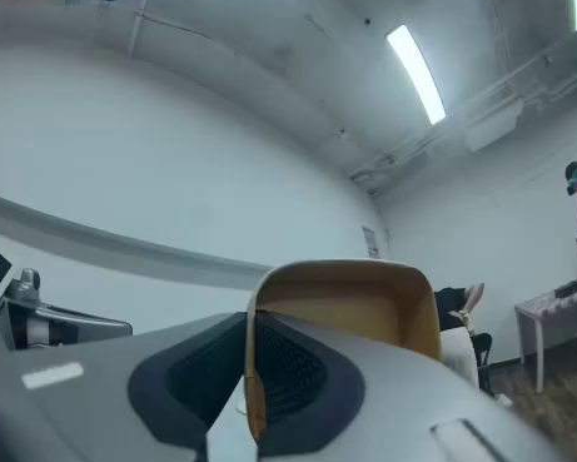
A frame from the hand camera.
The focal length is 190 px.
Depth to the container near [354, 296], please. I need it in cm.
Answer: About 15.4 centimetres
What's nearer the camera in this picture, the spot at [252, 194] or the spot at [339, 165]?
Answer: The spot at [252, 194]
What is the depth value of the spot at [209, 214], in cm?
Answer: About 114.6 centimetres
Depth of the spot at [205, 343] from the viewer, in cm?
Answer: About 6.7 centimetres
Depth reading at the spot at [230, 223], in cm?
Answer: About 124.9 centimetres
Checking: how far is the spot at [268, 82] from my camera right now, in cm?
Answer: About 158.6 centimetres
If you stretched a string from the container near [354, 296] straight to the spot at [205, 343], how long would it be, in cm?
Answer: About 12.4 centimetres
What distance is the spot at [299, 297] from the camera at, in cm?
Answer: About 14.2 centimetres
